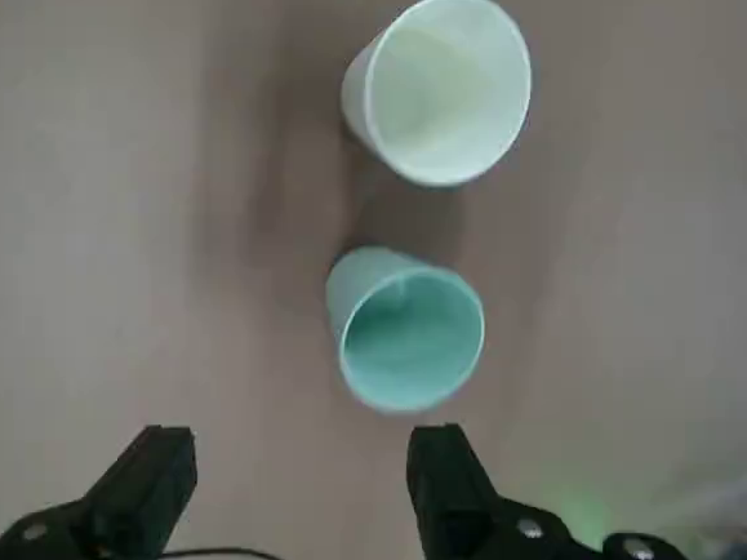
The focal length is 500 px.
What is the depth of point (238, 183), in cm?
28.3
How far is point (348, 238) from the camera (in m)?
0.31
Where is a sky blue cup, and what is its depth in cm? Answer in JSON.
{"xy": [407, 316], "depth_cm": 31.0}
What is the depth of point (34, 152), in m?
0.25
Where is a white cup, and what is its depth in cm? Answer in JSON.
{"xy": [435, 93], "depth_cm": 28.9}
